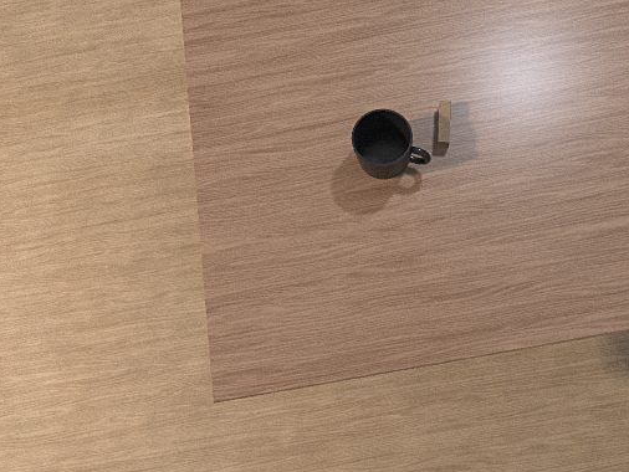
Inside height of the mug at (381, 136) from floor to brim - 6.6 cm
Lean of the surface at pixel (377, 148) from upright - 90 deg
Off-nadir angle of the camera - 15 deg
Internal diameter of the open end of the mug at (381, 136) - 7.8 cm
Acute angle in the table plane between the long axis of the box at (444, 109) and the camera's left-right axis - 84 deg
